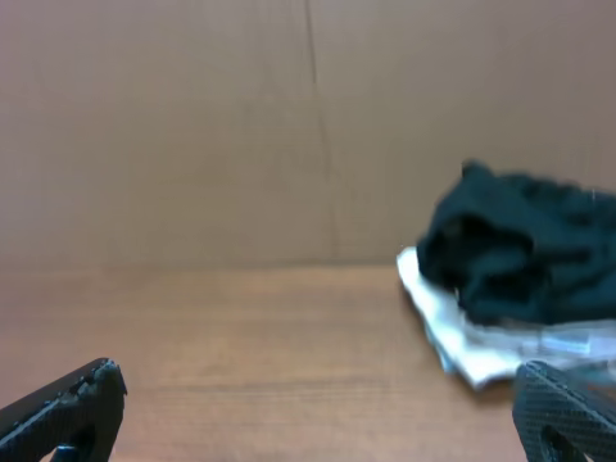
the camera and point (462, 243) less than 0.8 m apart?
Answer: Yes.
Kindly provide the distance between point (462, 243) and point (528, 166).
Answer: About 0.253 m.
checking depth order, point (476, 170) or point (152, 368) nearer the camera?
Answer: Point (476, 170).
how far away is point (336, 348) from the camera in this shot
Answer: About 0.468 m.
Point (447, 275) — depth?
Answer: About 0.414 m.
